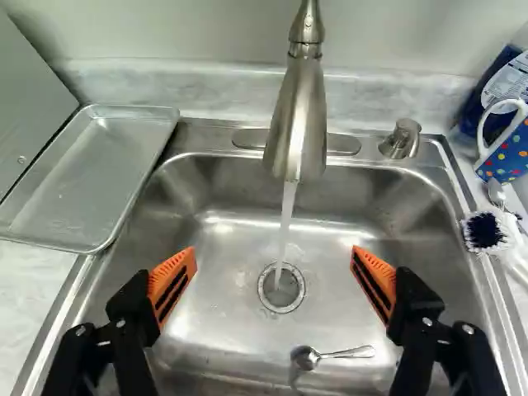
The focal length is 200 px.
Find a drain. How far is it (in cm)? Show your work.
Pixel: (283, 300)
Edge pixels: (257, 287), (304, 287)
Size in pixels = 304 - 257 = 47 px
True size ~ 11.1 cm
Distance = focal length * true size / size in pixels = 200 * 11.1 / 47 = 47.2 cm
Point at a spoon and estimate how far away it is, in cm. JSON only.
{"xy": [305, 356], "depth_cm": 39.7}
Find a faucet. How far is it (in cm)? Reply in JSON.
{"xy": [295, 144], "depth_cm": 14.3}
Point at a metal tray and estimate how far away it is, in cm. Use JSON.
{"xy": [70, 204], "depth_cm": 33.3}
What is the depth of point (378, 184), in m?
0.40
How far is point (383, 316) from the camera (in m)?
0.13
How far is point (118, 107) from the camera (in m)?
0.43
